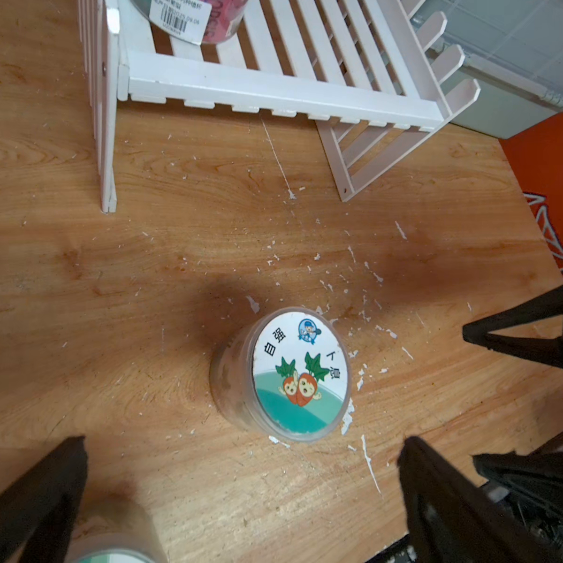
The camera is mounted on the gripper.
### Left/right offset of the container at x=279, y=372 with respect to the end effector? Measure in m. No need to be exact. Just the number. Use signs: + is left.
-0.03

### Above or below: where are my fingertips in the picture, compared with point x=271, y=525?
above

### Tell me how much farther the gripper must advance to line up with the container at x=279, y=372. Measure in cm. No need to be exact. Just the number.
10

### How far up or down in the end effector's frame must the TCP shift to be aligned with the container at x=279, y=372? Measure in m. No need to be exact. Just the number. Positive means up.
-0.06

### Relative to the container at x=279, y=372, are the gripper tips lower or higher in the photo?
lower

